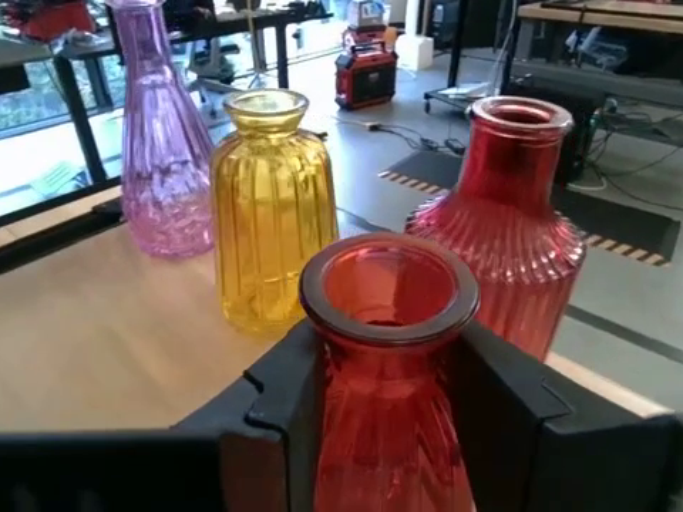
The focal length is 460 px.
What distance is the amber ribbed vase seen at [269, 214] from the camera at?
A. 19.5 cm
B. 42.7 cm
A

From where this photo was taken, how far away is the ribbed red vase seen at [512, 214]?
A. 5.8 cm
B. 20.7 cm
C. 13.5 cm
D. 8.8 cm
C

Measure how far the amber ribbed vase seen at [269, 214] and the spot at [521, 157] are from each other.
A. 2.5 cm
B. 10.6 cm
C. 5.1 cm
B

camera to the pink vase seen at [155, 142] distance pls
A. 54.3 cm
B. 113.2 cm
C. 26.0 cm
D. 12.5 cm
C

what depth is the spot at [312, 36] at
A. 207.8 cm
B. 435.4 cm
B

Say how far the pink vase seen at [155, 142] is from the ribbed red vase seen at [512, 214].
A. 9.7 cm
B. 20.6 cm
B

Say the depth of the spot at [653, 367].
A. 89.9 cm
B. 52.2 cm
C. 154.7 cm
C

Estimate how far from the lens the spot at [521, 157] is.
A. 21.3 cm
B. 12.7 cm
B

